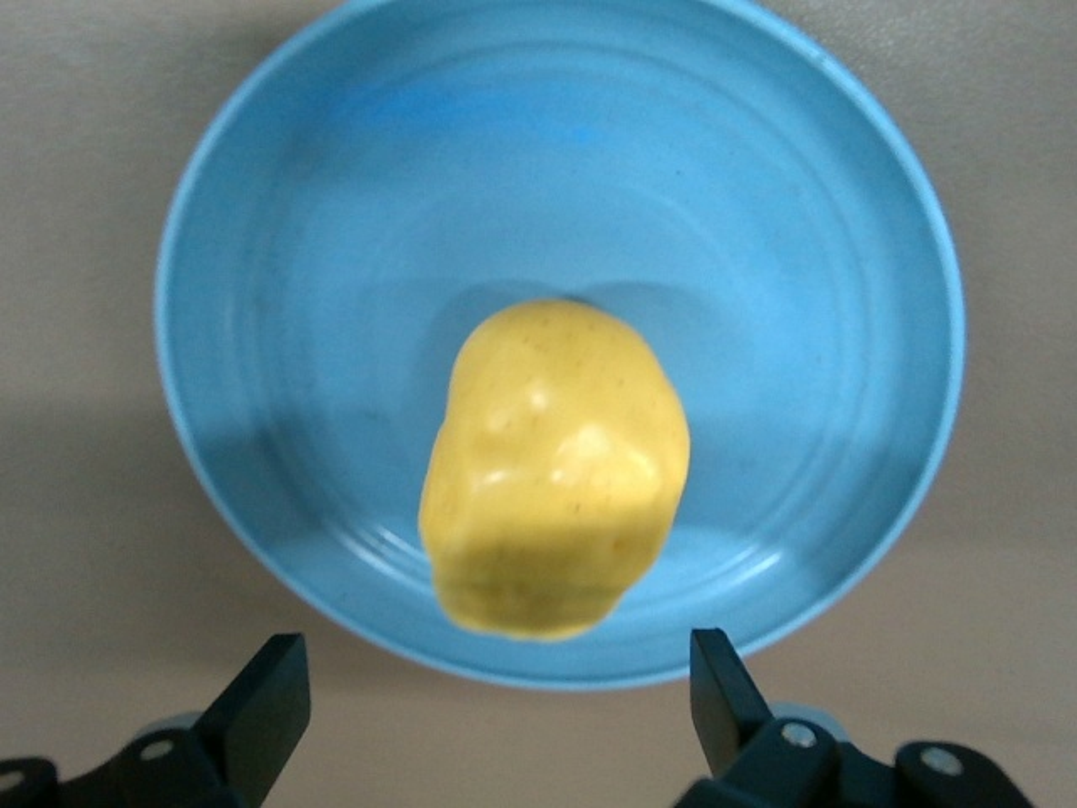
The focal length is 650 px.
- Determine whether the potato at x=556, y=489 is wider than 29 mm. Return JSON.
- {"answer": true}
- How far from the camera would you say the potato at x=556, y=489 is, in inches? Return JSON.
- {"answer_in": 6}
